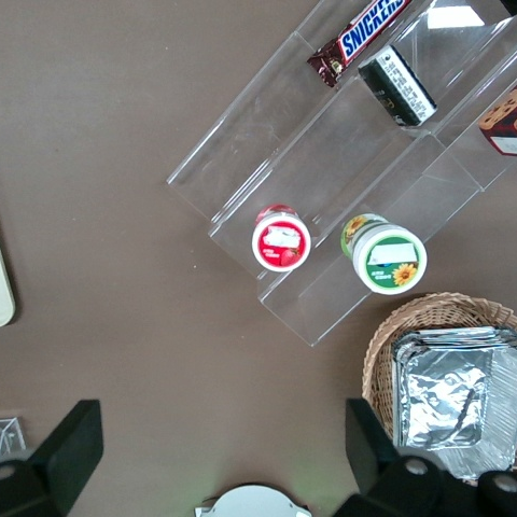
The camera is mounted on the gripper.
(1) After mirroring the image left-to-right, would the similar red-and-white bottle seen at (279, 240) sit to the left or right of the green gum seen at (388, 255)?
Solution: Right
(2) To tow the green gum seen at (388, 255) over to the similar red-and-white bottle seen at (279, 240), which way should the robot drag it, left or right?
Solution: Left
